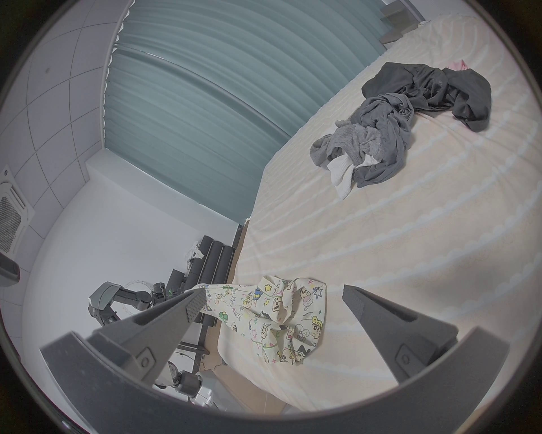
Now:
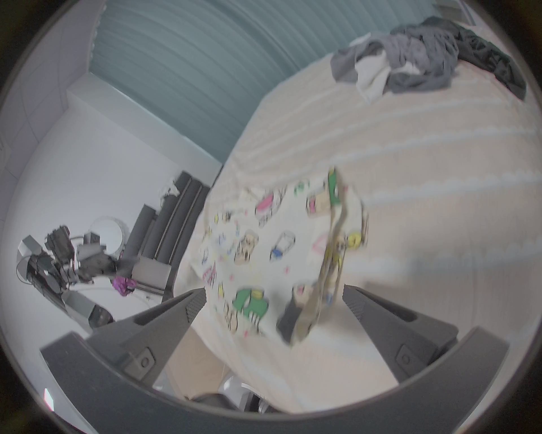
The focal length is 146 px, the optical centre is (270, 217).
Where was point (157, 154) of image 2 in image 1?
[179, 223]
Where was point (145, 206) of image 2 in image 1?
[174, 270]
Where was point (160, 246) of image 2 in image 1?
hidden
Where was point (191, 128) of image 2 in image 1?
[206, 197]
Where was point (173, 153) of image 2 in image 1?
[193, 220]
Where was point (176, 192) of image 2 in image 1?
[201, 255]
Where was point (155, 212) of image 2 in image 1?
[184, 275]
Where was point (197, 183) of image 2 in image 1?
[219, 245]
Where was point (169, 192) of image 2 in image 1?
[194, 255]
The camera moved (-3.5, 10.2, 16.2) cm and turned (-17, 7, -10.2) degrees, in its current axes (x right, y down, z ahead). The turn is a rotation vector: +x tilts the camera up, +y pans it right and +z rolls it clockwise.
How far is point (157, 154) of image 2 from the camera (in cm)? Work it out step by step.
In image 1: (179, 223)
Lens distortion: too large to triangulate
Depth by eye ≈ 154.4 cm
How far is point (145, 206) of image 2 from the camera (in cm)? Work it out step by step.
In image 1: (174, 270)
Lens distortion: too large to triangulate
Depth by eye ≈ 139.9 cm
